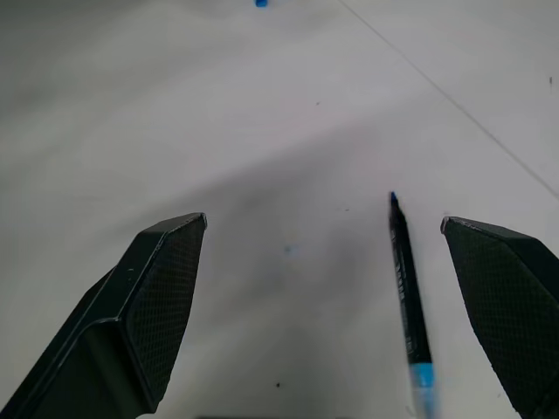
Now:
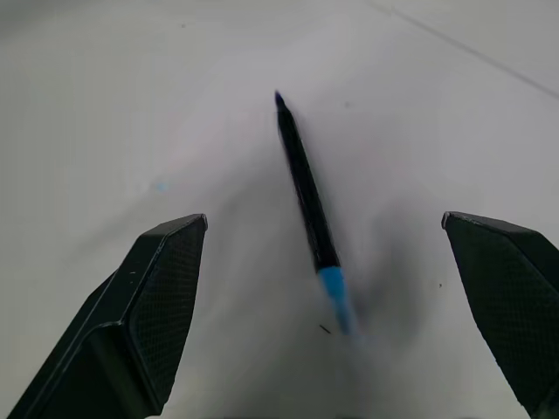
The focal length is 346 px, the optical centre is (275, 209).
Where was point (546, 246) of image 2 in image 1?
on the gripper
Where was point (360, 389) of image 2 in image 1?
out of view
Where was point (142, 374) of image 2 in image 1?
on the gripper
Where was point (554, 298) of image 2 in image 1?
on the gripper
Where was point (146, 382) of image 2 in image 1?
on the gripper
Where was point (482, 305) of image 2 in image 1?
on the gripper
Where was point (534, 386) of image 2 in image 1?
on the gripper
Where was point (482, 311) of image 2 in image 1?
on the gripper
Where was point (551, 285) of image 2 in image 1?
on the gripper
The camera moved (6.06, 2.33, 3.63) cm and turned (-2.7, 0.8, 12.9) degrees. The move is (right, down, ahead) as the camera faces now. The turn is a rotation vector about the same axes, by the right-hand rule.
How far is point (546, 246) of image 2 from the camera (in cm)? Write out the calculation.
Match in image 1: it moves with the camera, so can't triangulate
Depth by eye ≈ 7.0 cm
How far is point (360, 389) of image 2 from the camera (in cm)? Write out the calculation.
Match in image 1: out of view, so can't triangulate
Depth by eye ≈ 12.3 cm
